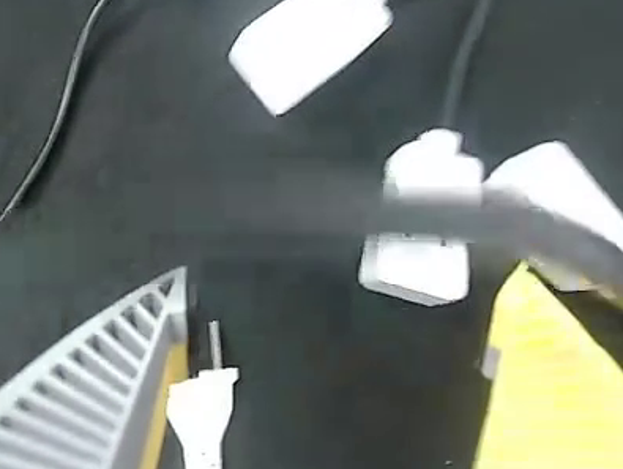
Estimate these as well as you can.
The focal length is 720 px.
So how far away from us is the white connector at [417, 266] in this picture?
about 233mm
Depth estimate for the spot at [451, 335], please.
about 254mm
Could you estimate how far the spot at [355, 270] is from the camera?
about 249mm
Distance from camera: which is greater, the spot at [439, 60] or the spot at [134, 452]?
the spot at [439, 60]
